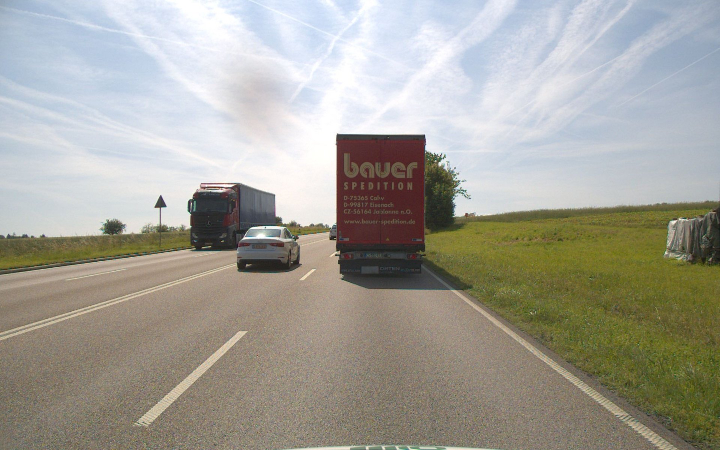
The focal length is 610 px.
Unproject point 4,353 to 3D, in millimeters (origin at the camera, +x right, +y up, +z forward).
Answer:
(-4214, -1473, 7064)

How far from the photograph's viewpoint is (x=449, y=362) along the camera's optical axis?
676 centimetres

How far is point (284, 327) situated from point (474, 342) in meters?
2.83

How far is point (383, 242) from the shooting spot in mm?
16965

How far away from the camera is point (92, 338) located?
7.97 meters

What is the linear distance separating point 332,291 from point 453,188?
2571 inches

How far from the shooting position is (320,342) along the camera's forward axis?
7.75 metres

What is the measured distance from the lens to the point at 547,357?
23.1 ft

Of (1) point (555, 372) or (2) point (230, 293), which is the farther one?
(2) point (230, 293)

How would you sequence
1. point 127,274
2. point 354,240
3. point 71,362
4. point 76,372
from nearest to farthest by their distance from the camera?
point 76,372 < point 71,362 < point 354,240 < point 127,274

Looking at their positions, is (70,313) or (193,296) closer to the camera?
(70,313)

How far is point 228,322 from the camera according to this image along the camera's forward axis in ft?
30.7

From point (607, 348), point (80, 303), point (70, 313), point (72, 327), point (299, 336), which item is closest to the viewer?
point (607, 348)

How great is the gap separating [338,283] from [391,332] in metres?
7.04

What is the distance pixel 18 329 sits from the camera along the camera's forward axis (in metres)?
8.63

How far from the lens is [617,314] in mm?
10454

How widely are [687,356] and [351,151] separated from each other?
11.3 meters

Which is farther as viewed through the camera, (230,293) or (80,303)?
(230,293)

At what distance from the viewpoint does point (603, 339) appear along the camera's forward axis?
7709mm

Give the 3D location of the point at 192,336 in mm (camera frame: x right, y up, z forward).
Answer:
(-2338, -1479, 8188)

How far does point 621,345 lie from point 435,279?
946 centimetres

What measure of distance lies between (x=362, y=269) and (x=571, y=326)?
8.84m

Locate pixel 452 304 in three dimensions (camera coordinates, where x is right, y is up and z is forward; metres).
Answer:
(1.65, -1.50, 11.50)
